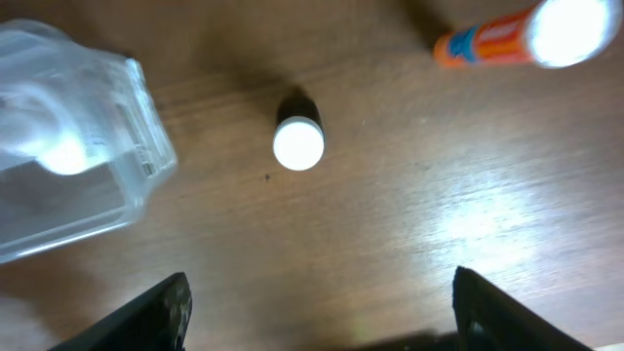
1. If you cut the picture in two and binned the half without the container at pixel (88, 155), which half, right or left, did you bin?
right
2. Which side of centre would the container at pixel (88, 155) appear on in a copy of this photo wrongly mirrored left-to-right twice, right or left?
left
